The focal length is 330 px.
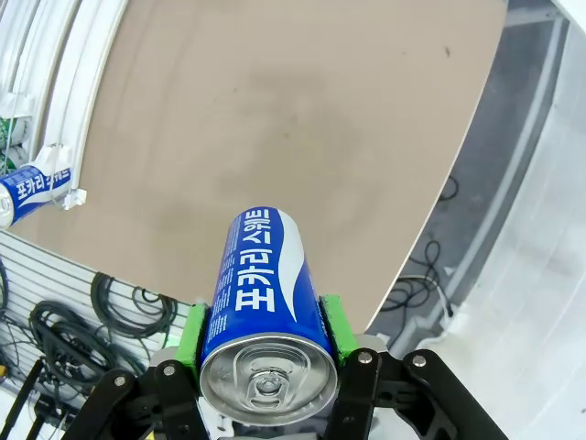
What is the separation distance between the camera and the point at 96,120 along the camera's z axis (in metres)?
0.353

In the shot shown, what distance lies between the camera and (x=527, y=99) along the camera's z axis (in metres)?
1.354

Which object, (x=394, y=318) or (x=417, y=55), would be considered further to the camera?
(x=394, y=318)

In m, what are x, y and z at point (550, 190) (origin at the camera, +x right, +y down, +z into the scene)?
(1.237, -0.181, 1.249)

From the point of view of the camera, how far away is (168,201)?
1.325 feet

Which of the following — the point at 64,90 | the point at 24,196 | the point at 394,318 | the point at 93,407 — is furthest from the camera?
the point at 394,318

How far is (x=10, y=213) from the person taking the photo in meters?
0.242

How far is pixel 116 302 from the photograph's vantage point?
1.954 ft

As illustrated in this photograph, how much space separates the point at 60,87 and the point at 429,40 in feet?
1.592

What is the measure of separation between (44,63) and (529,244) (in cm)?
180.5

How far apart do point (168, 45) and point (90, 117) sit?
5.29 inches

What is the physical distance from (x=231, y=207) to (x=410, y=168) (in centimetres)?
24.5

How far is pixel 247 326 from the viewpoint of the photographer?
4.08 inches

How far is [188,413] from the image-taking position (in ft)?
0.255

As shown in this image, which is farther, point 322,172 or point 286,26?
point 322,172

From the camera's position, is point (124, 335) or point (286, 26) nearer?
point (286, 26)

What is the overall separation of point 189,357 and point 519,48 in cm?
194.2

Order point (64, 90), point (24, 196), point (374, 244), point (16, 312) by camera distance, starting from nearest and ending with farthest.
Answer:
1. point (24, 196)
2. point (64, 90)
3. point (374, 244)
4. point (16, 312)

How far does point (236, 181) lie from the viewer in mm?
407

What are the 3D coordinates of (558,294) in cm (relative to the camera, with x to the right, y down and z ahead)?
(111.8, 28.3, 106.3)

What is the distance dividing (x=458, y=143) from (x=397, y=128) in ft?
0.329

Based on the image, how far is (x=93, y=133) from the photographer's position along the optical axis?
35.8 centimetres

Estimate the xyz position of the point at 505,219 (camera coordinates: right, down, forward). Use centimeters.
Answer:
(113.5, -4.4, 152.4)
